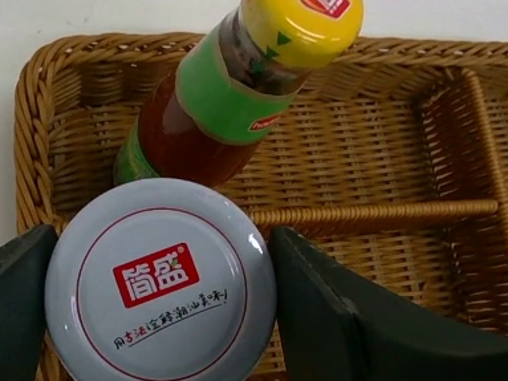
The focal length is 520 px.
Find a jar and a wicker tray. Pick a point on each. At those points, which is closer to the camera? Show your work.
Jar: at (202, 126), depth ≈ 18.7 cm
Wicker tray: at (446, 166), depth ≈ 34.1 cm
Depths: 18.7 < 34.1
Answer: jar
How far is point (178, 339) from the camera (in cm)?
12.9
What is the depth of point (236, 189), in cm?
32.6
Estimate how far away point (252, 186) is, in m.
0.33
